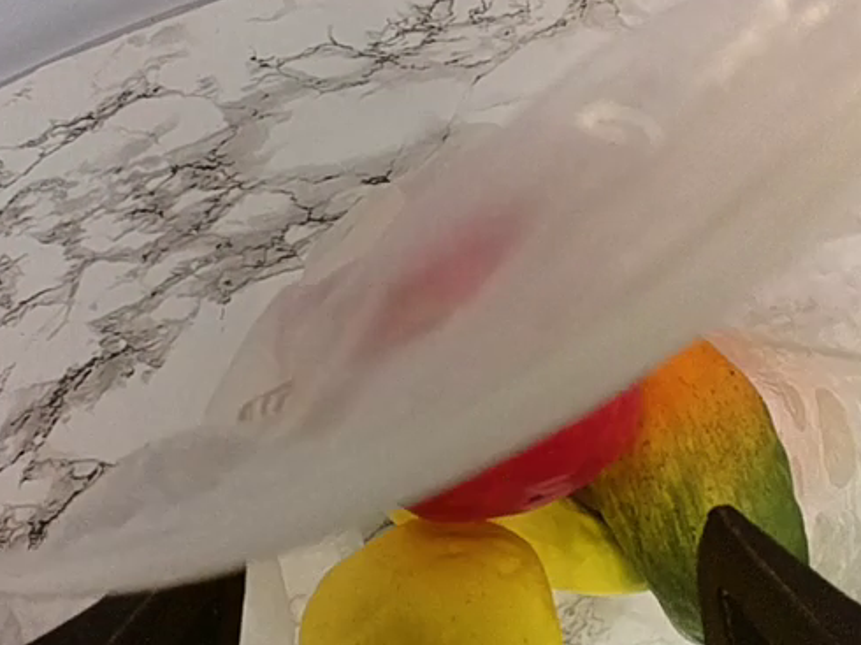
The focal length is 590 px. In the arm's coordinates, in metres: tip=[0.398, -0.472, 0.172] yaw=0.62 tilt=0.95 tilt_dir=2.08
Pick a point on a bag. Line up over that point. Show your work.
Bag: at (591, 236)
Spot straight below the gripper: (417, 546)
Gap right in the image ~ 0.089 m
Gap up in the image ~ 0.154 m
Image right, in the arm's axes = (cos(yaw), sin(yaw)) = (cos(0.62), sin(0.62)) = (0.814, 0.581)
Image up, in the arm's axes = (-sin(yaw), cos(yaw)) = (-0.581, 0.814)
Move = gap right * image right + gap up * image up = 0.089 * (0.814, 0.581) + 0.154 * (-0.581, 0.814) = (-0.017, 0.177) m
New position = tip + move = (0.398, -0.472) + (-0.017, 0.177) = (0.381, -0.295) m
Distance to move = sqrt((-0.017)**2 + 0.177**2) = 0.178 m
Already lined up (within 0.02 m)? 0.178 >= 0.02, so no
